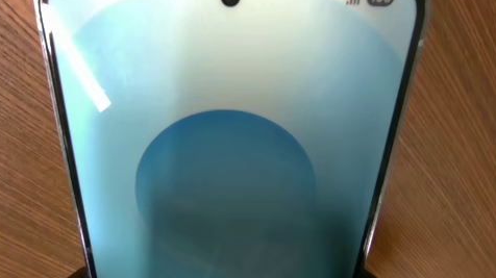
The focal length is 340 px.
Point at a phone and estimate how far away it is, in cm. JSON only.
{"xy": [229, 80], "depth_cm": 6.6}
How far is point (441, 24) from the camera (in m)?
0.175
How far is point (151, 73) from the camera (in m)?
0.066
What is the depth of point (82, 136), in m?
0.072
